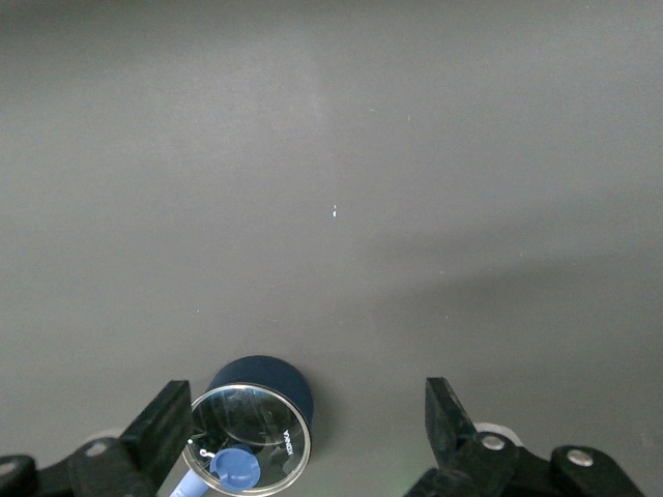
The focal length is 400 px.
> Left or right of the claw is the dark blue pot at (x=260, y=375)?
Left.
> How much farther forward along the gripper's axis is the dark blue pot than the fingertips?
Approx. 359 mm.
